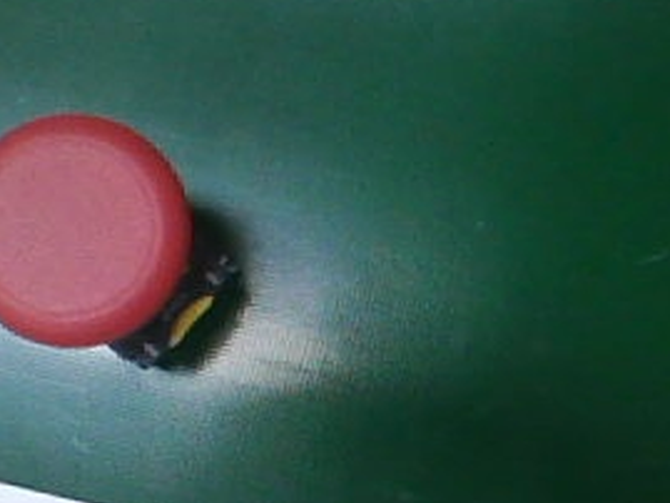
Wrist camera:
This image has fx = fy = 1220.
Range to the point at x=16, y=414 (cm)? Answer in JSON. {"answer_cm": 26.8}
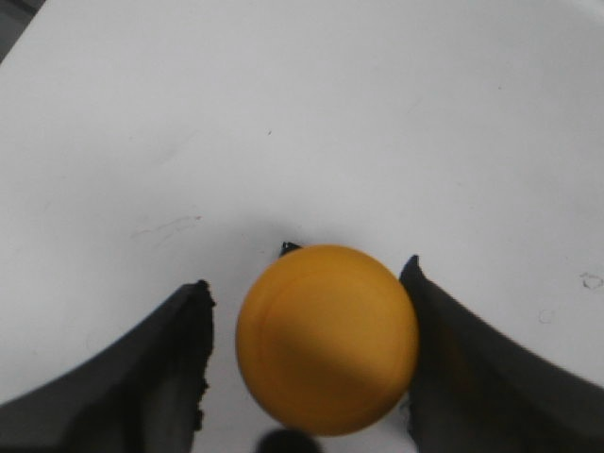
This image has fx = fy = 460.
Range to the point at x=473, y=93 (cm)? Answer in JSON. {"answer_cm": 18.7}
